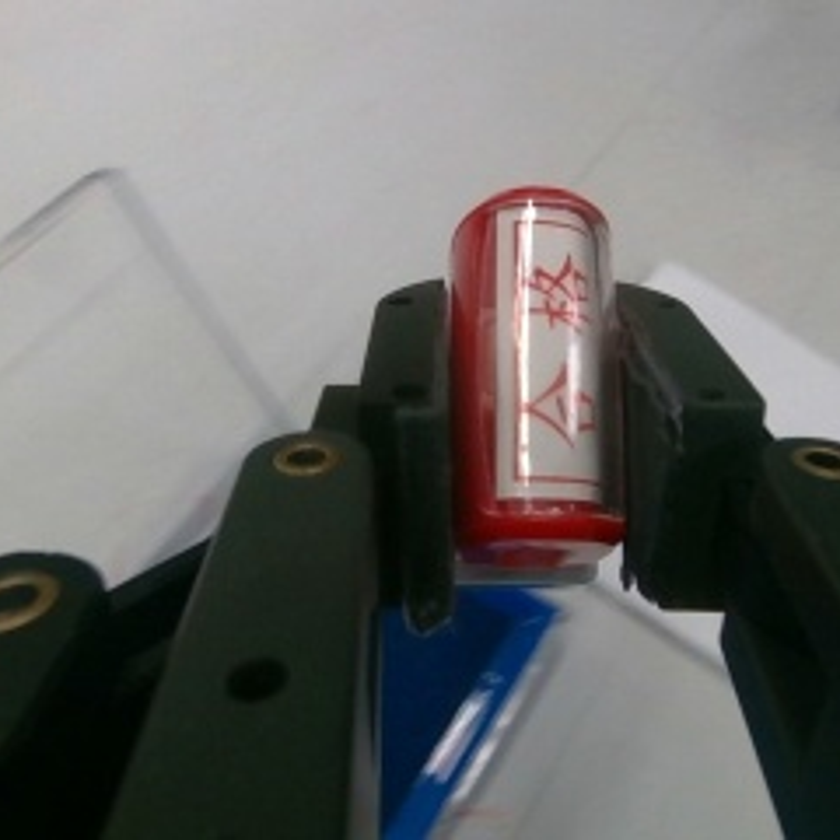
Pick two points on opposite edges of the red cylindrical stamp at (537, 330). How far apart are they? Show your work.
True span ~ 5.4 cm
Endpoints: (537, 187), (537, 579)
Apparent span = 579 - 187 = 392 px
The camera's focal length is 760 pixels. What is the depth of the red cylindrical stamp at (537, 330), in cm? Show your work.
Distance from the camera = focal length * true span / apparent span = 760 * 5.4 / 392 = 10.5 cm
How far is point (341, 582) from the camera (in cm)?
6.2
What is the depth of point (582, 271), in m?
0.103
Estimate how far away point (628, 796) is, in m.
0.177
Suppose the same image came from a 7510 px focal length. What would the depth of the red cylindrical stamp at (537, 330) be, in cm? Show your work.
Distance from the camera = focal length * true span / apparent span = 7510 * 5.4 / 392 = 103.5 cm
